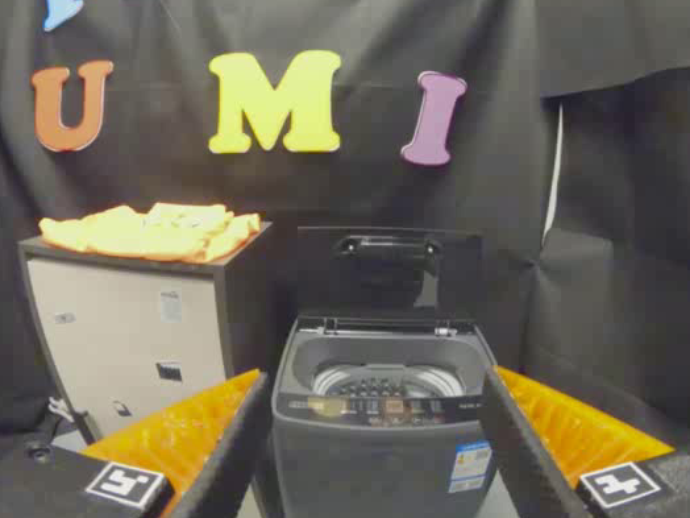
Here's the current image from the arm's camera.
### Find the depth of the grey cabinet at (137, 339).
I'd estimate 60.5 centimeters.

### How far does the drum lie from the point of view of this shot?
Around 79.4 centimeters.

### Compute the depth of the dark grey top-loading washing machine at (382, 451) in camera coordinates.
I'd say 53.1 centimeters.

### From the camera, how far is the spot at pixel (440, 485)?
Close to 55.0 centimeters.

